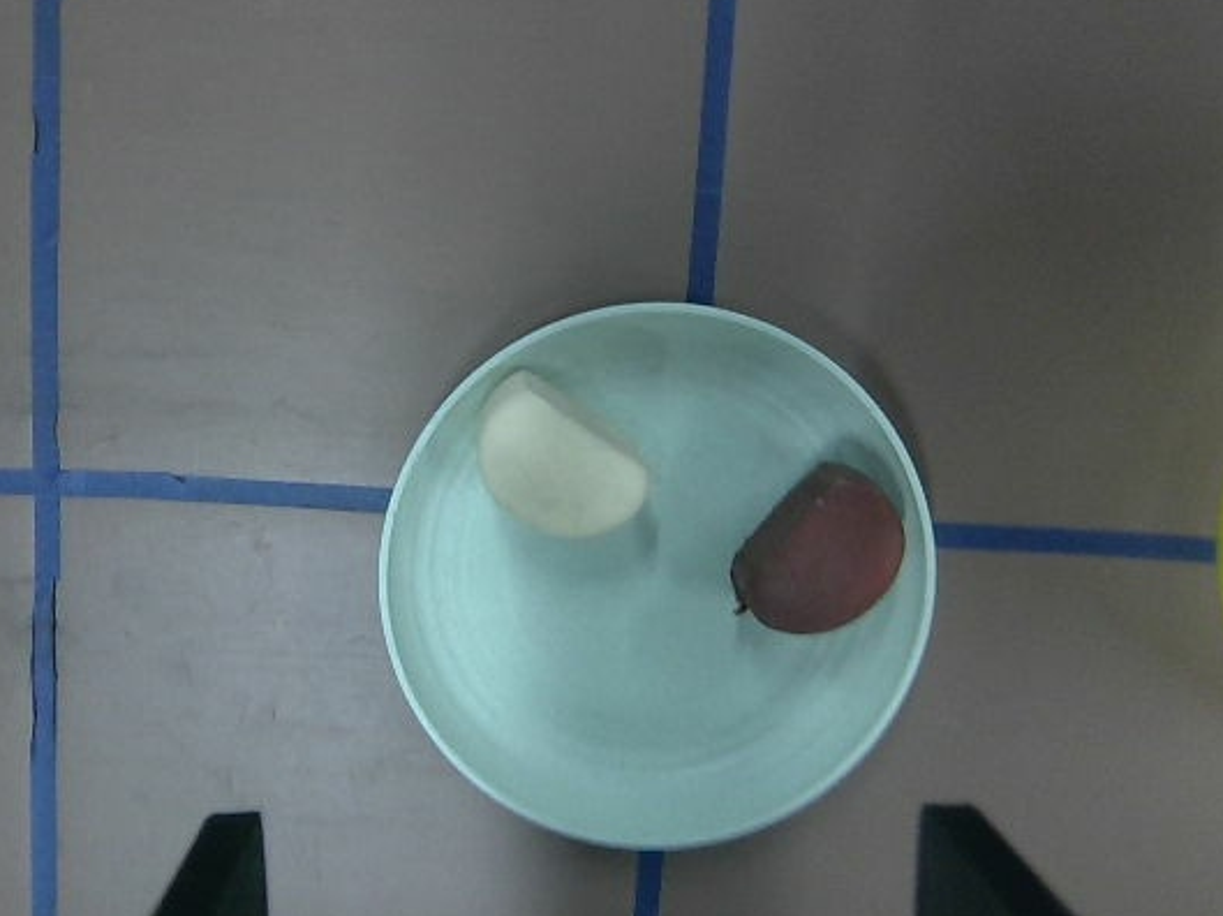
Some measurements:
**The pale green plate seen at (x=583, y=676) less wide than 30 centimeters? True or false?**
true

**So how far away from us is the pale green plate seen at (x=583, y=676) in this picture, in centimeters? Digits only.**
41.4

